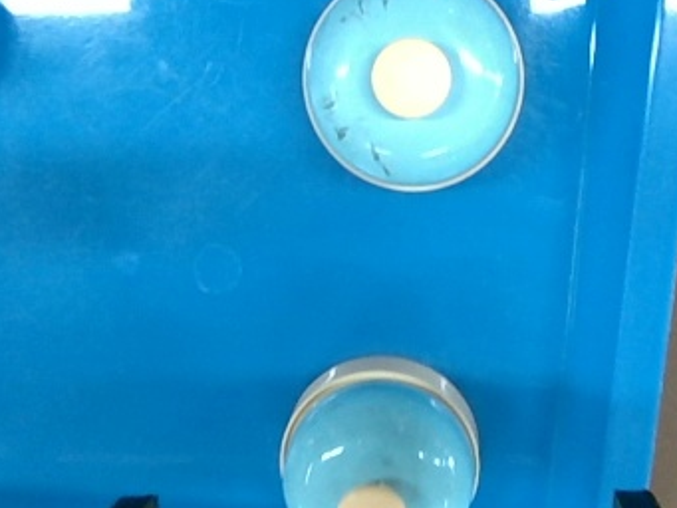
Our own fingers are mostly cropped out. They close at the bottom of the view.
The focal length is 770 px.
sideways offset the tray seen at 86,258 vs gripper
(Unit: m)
That's 0.101 meters left.

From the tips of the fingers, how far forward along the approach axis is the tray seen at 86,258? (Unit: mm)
Close to 88 millimeters.

